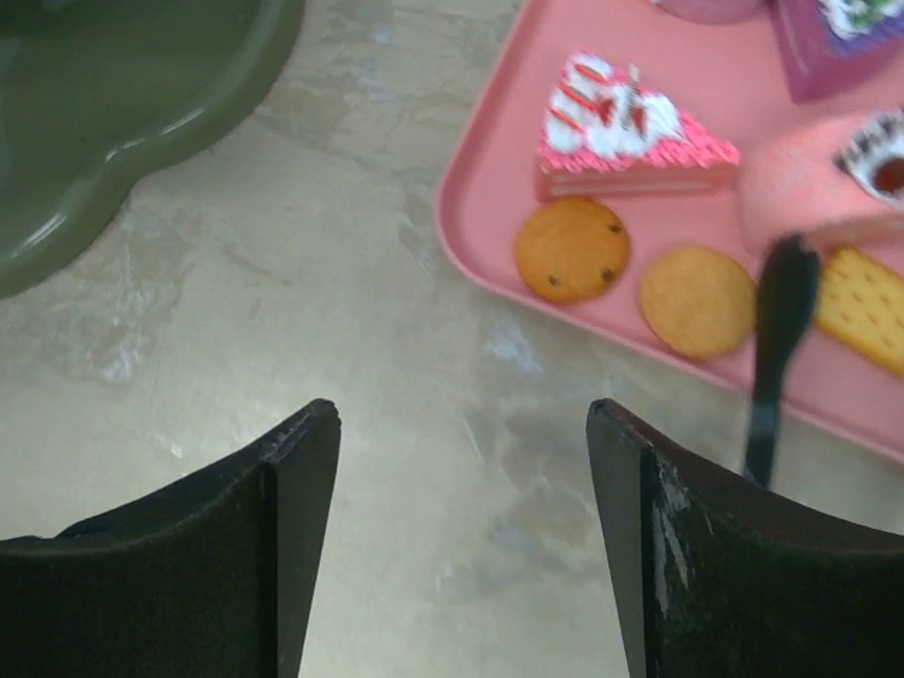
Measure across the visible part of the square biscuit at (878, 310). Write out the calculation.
Physical size ≈ 3.1 cm
Endpoints: (855, 350), (899, 276)
Size in the image = √((899 − 855)² + (350 − 276)²) = 86 px
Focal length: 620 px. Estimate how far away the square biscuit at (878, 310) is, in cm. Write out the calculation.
Distance = focal length × physical size ÷ size in the image = 620 × 3.1 ÷ 86 = 22.3 cm
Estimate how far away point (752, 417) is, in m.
0.224
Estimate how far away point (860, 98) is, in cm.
24.1
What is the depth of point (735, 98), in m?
0.244
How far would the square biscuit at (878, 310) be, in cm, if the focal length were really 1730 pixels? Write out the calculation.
Distance = focal length × physical size ÷ size in the image = 1730 × 3.1 ÷ 86 = 62.4 cm
